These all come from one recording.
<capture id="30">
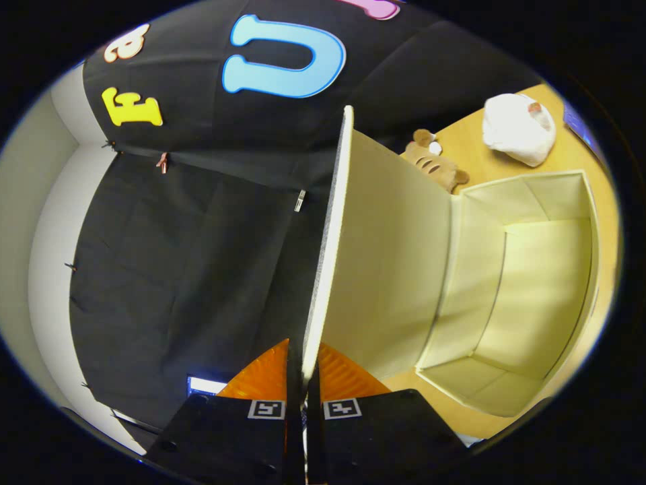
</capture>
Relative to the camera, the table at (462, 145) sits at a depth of 17.9in.
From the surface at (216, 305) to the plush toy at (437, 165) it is 36.5in.
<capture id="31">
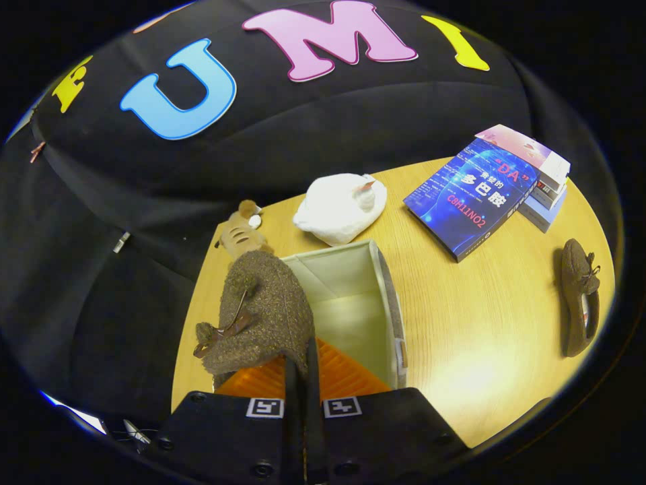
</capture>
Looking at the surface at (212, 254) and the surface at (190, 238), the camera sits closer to the surface at (212, 254).
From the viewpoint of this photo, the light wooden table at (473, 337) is 9.6in away.
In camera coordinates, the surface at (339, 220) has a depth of 14.8in.
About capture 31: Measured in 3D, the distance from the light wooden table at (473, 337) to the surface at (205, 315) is 24.0in.
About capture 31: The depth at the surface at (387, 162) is 24.5in.
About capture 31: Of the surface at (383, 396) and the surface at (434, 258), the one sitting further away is the surface at (434, 258).
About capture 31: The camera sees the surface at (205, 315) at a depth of 20.0in.
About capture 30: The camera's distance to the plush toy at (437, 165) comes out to 18.6in.
